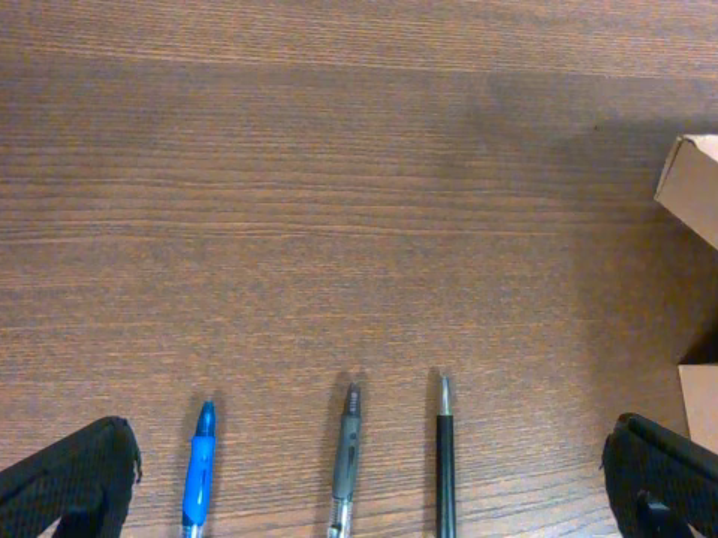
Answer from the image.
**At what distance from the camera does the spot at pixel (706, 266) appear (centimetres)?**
29.2 cm

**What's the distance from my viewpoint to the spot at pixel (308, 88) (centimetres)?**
28.7 cm

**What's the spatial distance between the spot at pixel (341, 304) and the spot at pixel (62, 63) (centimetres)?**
20.6 cm

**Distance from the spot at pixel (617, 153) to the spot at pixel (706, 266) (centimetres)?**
9.0 cm

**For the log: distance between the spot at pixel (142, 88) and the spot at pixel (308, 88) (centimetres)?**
9.3 cm

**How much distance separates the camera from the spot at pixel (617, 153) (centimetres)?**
30.0 cm

